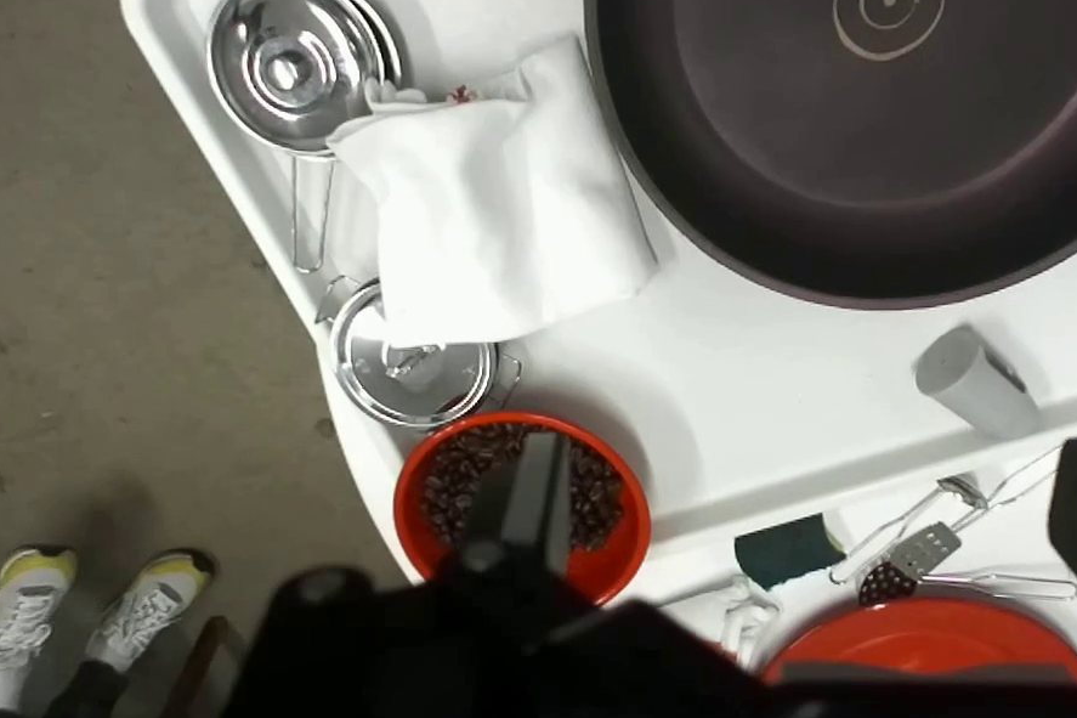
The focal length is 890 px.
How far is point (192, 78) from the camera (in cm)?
49.7
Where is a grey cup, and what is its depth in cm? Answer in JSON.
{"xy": [978, 382], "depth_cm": 51.3}
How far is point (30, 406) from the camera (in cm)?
154.0
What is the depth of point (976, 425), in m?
0.54
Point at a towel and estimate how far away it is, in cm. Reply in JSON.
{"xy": [504, 207], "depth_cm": 48.7}
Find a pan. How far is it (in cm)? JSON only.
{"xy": [893, 109], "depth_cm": 48.7}
